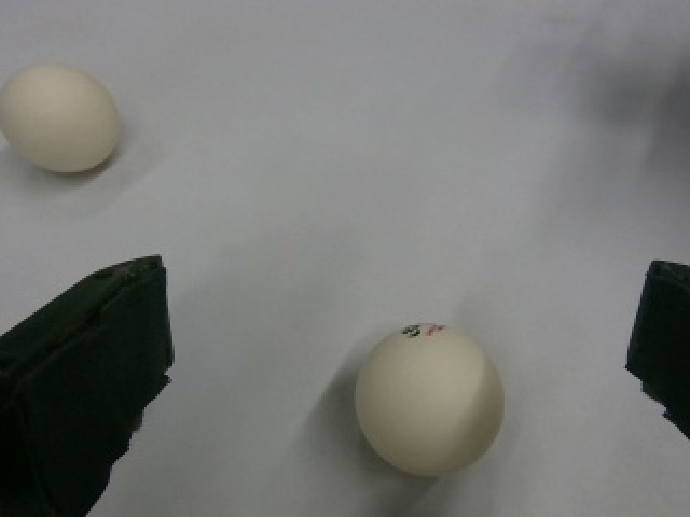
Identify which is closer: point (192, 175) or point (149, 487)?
point (149, 487)

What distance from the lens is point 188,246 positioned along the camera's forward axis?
6.92 inches

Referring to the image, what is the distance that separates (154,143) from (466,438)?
6.84 inches

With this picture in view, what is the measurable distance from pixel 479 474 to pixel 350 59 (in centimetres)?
21.0

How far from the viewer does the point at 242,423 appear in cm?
14.1

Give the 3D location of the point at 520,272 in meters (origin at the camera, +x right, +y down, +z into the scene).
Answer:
(0.068, 0.005, 0.179)

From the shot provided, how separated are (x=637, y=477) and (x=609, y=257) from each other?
8.4cm

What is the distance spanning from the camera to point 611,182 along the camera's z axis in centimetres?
21.1

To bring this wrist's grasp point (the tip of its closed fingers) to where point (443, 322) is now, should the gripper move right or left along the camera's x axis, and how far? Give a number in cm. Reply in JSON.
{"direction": "right", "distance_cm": 2.2}

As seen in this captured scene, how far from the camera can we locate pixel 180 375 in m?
0.148

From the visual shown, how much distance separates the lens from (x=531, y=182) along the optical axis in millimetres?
208

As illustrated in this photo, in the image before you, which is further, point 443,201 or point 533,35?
point 533,35

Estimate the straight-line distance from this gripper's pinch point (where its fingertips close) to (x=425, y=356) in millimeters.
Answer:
19

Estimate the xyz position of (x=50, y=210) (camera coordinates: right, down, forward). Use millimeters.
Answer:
(-113, -19, 182)

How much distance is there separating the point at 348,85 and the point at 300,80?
2.4cm

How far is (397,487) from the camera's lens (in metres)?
0.133

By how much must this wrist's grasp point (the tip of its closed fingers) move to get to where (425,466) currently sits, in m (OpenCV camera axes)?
(0.008, 0.045, 0.004)

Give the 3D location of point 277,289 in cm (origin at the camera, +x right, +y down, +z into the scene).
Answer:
(-2.4, 1.1, 16.8)

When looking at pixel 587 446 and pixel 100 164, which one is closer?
pixel 587 446

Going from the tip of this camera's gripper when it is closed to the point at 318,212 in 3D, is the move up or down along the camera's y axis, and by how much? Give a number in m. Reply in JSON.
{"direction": "up", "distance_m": 0.026}

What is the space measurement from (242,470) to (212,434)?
0.046 ft

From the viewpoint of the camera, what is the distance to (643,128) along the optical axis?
0.773 feet

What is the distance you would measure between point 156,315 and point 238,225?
0.104 meters

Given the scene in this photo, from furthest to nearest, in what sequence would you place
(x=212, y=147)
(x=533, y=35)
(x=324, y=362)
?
(x=533, y=35)
(x=212, y=147)
(x=324, y=362)

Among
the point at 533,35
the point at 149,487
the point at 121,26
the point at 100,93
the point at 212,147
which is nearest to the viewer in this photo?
the point at 149,487

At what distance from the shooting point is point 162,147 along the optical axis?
0.205m

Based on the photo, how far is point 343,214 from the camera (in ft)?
0.622
